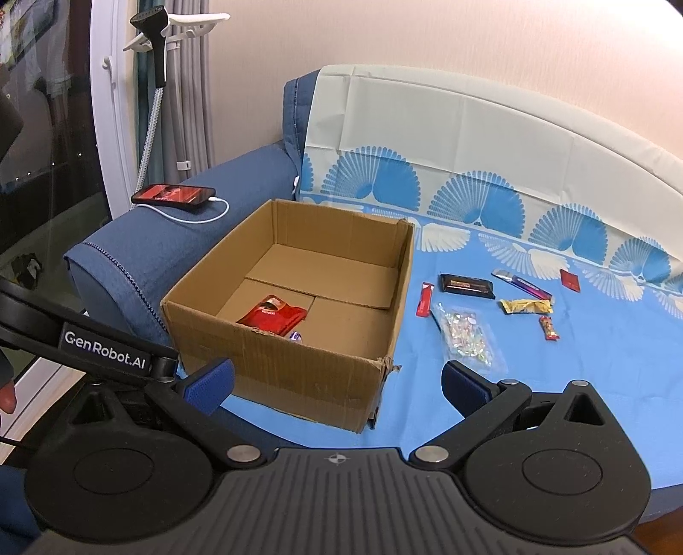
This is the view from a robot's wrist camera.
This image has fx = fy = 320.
Estimate, in the real 3D scene, the distance from the small red bar at pixel (548, 328) to the yellow bar at pixel (526, 306). (Unit: cm) Reply in plain English.
=> The small red bar at pixel (548, 328) and the yellow bar at pixel (526, 306) are 6.5 cm apart.
Determine whether the yellow bar at pixel (526, 306) is located at a distance greater than 20 cm from the camera.
=> yep
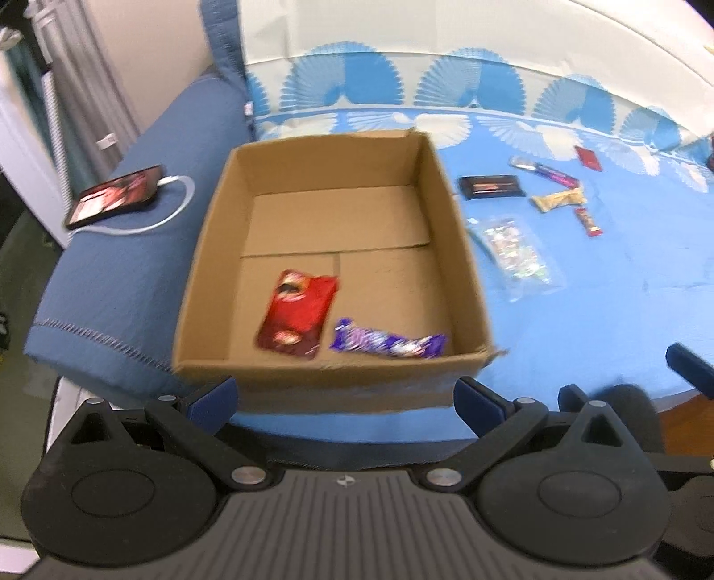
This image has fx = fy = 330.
Estimate, in the real 3D scene, the distance from the red packet at pixel (296, 314) to the point at (205, 184). (Unit: cm) Reply in plain English.
=> The red packet at pixel (296, 314) and the point at (205, 184) are 24.2 cm apart.
Determine whether the red packet at pixel (296, 314) is located at a distance greater than 65 cm from the camera.
=> nope
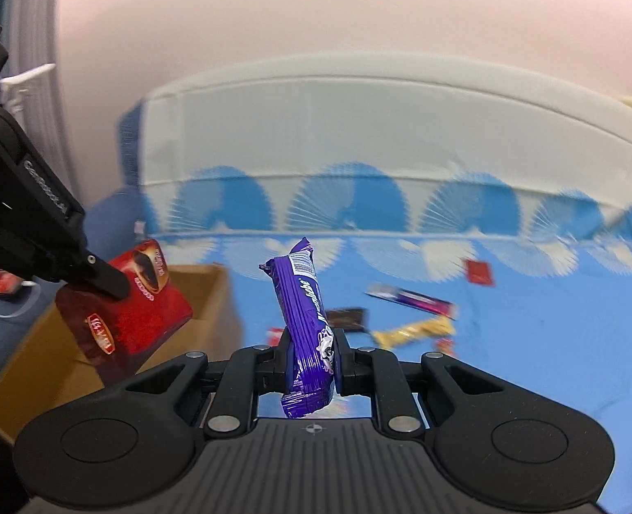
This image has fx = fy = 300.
Estimate, in the real 3D scene, the distance from the purple chocolate bar at pixel (304, 316) to the point at (284, 23). (Unit: cm) Reply in plain English.
=> The purple chocolate bar at pixel (304, 316) and the point at (284, 23) are 78.8 cm apart.
Determine whether the purple chocolate bar at pixel (304, 316) is located at a distance greater than 31 cm from the camera.
=> nope
